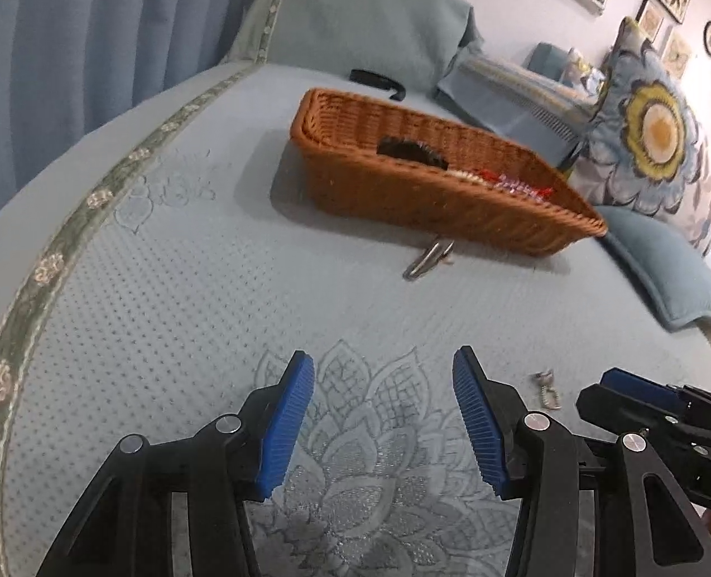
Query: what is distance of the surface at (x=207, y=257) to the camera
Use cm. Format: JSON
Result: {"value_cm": 19.6}
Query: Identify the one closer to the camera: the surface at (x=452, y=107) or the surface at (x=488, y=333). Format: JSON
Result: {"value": "surface at (x=488, y=333)"}
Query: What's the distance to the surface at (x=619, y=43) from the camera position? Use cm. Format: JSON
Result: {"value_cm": 34.4}
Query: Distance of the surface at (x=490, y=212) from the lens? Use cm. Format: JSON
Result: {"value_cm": 24.4}
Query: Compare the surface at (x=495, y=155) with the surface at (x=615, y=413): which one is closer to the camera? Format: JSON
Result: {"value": "surface at (x=615, y=413)"}
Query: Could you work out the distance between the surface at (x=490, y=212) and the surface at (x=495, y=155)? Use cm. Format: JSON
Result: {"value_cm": 18.6}
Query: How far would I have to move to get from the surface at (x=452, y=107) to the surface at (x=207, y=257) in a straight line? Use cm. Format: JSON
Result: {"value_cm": 101.8}
